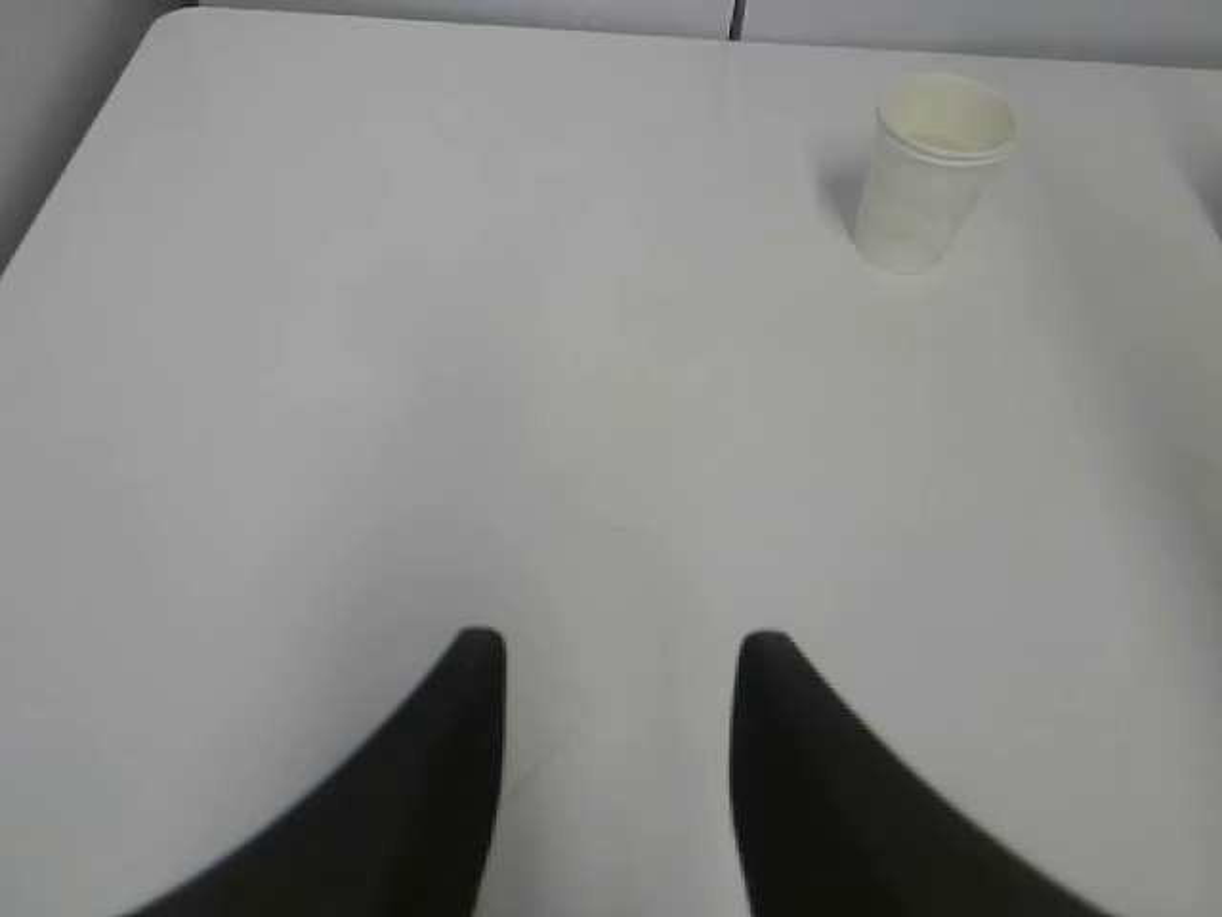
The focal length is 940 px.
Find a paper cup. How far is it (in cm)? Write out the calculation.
Pixel: (974, 115)
Endpoints: (876, 139), (974, 201)
Size in pixels = √((974 - 876)² + (201 - 139)²) = 116 px
True size ≈ 6.2 cm
Depth = focal length × true size / size in pixels = 940 × 6.2 / 116 = 50.2 cm
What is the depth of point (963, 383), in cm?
47.1
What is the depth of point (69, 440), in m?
0.416
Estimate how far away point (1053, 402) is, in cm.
46.6
